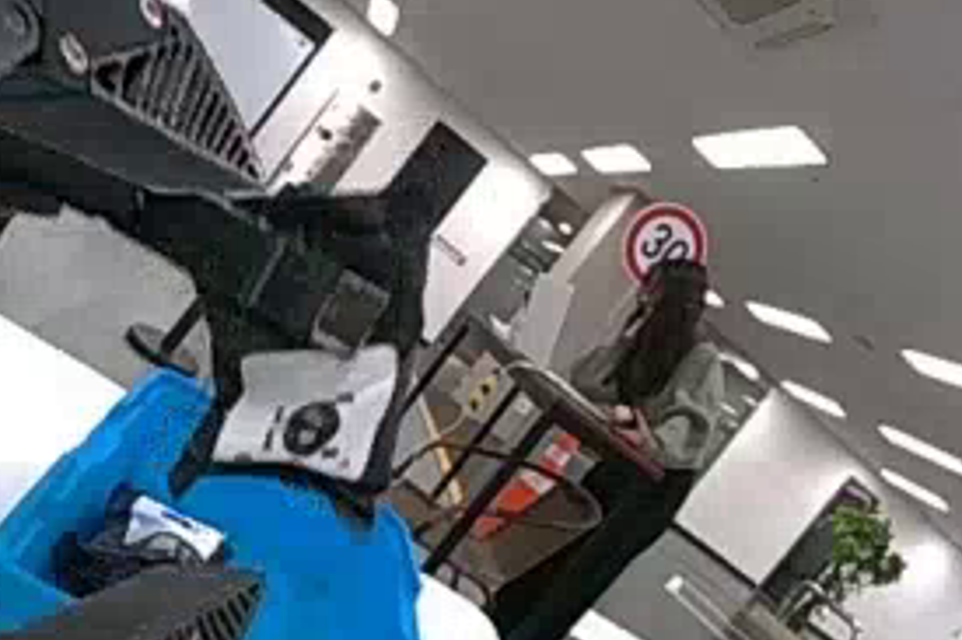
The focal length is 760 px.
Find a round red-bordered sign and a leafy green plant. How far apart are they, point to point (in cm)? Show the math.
Round red-bordered sign: at (662, 236), depth ≈ 369.1 cm
Leafy green plant: at (865, 564), depth ≈ 653.8 cm
Offset in the image plane ≈ 324.3 cm
Depth offset = 653.8 - 369.1 = 284.7 cm
Distance = sqrt(offset in the image plane^2 + depth offset^2) = sqrt(324.3^2 + 284.7^2) = 431.5 cm
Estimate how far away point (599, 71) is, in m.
4.65
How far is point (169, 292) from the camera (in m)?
4.05
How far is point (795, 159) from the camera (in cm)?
391.5
